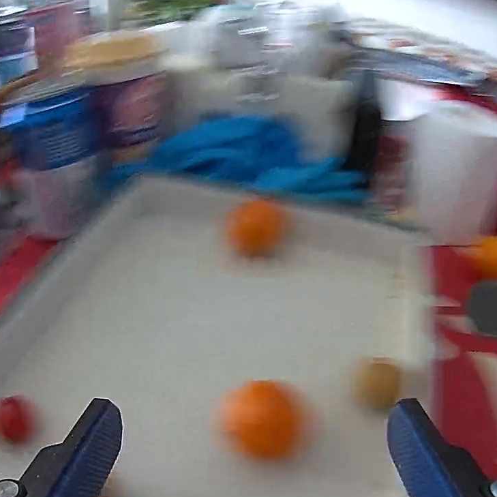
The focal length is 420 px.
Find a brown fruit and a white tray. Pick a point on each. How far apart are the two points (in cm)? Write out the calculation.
Brown fruit: pixel (377, 383), depth ≈ 18.0 cm
White tray: pixel (5, 322), depth ≈ 18.7 cm
Difference across the image ≈ 18.3 cm
Depth difference = 18.7 − 18.0 = 0.7 cm
Total distance = √(difference across the image² + depth difference²) = √(18.3² + 0.7²) = 18.3 cm
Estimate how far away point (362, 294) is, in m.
0.253
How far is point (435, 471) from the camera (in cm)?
7.8
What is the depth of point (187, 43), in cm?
32.5
